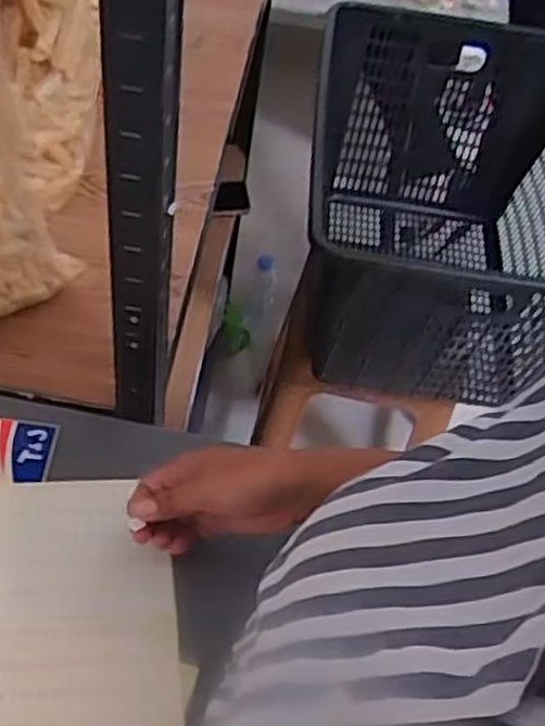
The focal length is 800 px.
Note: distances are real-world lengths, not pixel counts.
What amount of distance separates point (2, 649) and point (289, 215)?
1.301m

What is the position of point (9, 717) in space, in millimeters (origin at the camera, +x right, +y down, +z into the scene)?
(-174, 234, 491)

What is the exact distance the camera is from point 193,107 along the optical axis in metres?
1.000

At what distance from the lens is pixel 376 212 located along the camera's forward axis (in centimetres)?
143.4

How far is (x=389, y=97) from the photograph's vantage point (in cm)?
134.4

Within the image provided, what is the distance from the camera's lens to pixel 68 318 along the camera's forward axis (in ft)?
2.458

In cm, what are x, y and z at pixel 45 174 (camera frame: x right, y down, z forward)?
(-21.8, -17.8, 78.5)

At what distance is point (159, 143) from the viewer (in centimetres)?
51.3

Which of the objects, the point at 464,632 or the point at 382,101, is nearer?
the point at 464,632

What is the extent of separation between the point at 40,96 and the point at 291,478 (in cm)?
42.6

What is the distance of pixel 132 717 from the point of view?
49.7 centimetres

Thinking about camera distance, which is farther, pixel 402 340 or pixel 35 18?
pixel 402 340

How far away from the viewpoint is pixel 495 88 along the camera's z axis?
1.347 meters

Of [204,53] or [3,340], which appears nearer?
[3,340]

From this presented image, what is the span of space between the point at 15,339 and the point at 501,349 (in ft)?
2.063

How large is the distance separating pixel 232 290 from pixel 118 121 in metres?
1.176

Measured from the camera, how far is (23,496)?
59.3 centimetres

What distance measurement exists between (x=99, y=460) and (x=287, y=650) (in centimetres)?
34.7

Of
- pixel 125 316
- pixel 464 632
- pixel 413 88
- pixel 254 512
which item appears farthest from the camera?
pixel 413 88

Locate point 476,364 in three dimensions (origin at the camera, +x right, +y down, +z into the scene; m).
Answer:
(0.267, 0.006, 1.102)

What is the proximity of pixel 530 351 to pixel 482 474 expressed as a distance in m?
0.787

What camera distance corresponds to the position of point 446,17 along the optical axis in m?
1.315

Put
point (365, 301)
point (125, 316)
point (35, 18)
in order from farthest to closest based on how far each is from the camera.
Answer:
point (365, 301) → point (35, 18) → point (125, 316)
